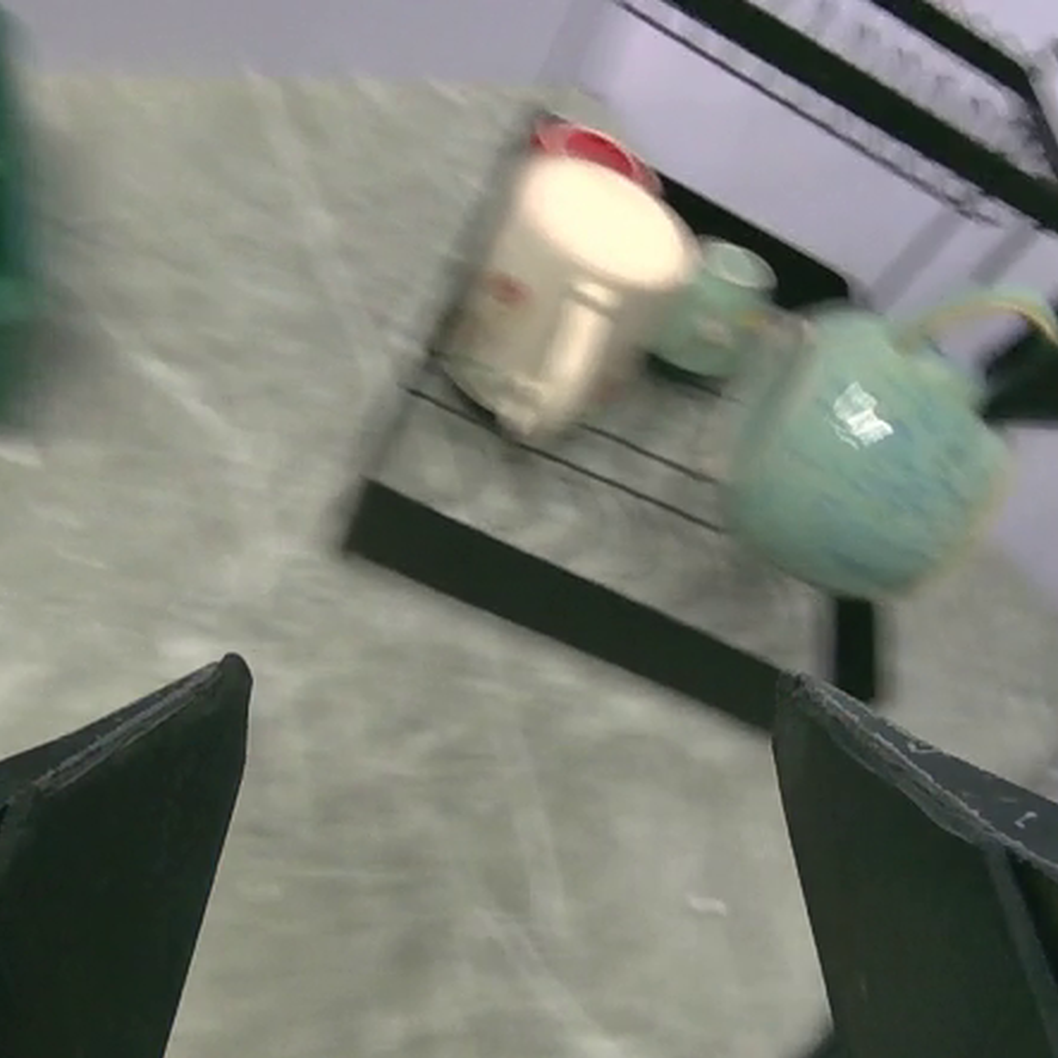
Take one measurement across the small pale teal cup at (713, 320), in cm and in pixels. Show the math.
Real size: about 8.7 cm
Endpoints: (688, 372), (748, 252)
Apparent size = sqrt((748 - 688)^2 + (372 - 252)^2) = 134 px
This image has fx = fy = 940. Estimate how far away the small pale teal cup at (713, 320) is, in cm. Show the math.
Distance from the camera = focal length * real size / apparent size = 940 * 8.7 / 134 = 61.0 cm
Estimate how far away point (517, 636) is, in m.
0.480
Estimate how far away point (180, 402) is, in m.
0.477
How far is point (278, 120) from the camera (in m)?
0.643
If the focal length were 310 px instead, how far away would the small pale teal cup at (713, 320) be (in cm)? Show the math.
Distance from the camera = focal length * real size / apparent size = 310 * 8.7 / 134 = 20.1 cm
